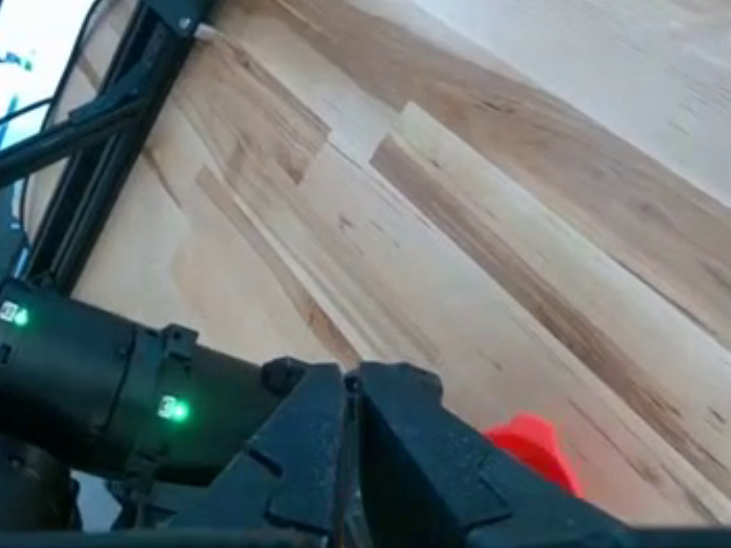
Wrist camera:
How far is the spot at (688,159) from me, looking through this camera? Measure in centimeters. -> 30.4 centimeters.
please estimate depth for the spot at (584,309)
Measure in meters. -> 0.325 meters.
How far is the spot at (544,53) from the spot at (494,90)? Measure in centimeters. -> 3.0 centimeters.
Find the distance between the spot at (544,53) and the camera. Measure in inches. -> 13.7 inches.
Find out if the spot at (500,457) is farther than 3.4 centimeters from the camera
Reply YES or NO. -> YES.
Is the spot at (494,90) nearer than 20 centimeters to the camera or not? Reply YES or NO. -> NO.
